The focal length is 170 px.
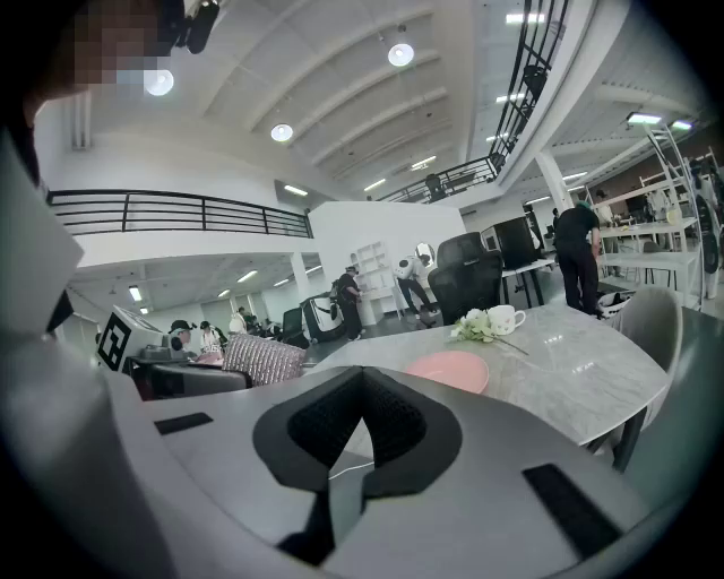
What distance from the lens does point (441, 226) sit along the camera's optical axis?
359.5 cm

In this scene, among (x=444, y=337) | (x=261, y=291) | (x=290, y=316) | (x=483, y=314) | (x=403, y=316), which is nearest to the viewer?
(x=483, y=314)

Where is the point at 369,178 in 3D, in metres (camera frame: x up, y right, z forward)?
(3.662, 0.187, 5.420)

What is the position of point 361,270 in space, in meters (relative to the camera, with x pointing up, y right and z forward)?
(0.316, -0.065, 4.359)

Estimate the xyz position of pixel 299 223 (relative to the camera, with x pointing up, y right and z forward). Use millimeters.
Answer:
(1774, -1919, 4746)

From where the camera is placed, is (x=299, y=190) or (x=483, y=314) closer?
(x=483, y=314)

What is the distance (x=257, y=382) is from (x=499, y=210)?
19.873ft

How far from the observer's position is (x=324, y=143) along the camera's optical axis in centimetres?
429.9

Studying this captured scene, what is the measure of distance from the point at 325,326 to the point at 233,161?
4756mm

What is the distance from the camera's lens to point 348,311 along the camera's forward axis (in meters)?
3.603

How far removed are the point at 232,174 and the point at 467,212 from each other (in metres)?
6.401

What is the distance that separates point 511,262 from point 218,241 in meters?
4.602

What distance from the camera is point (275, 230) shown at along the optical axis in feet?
13.050

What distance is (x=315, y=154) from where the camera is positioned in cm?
467.8

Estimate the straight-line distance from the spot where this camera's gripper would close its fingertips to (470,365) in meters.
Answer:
0.489

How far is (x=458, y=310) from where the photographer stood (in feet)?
3.402

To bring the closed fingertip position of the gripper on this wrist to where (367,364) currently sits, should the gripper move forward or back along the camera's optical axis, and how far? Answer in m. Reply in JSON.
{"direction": "forward", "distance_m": 0.588}

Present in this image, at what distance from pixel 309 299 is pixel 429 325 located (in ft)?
10.103

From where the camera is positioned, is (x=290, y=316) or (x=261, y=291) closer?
(x=290, y=316)

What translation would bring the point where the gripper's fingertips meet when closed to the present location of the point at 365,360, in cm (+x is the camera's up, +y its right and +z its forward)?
(-30.0, 1.6, 63.6)

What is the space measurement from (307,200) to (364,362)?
5.841m

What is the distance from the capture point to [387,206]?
400.3 centimetres

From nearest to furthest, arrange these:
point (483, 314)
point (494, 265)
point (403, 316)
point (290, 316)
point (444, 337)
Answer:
1. point (483, 314)
2. point (444, 337)
3. point (494, 265)
4. point (290, 316)
5. point (403, 316)

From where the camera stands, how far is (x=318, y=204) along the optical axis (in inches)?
219.58

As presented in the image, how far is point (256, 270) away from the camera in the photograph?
4.840 meters

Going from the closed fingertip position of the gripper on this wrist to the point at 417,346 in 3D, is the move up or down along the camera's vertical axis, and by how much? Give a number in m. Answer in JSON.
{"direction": "down", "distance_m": 0.227}

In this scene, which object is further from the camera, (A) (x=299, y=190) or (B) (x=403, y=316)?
(A) (x=299, y=190)
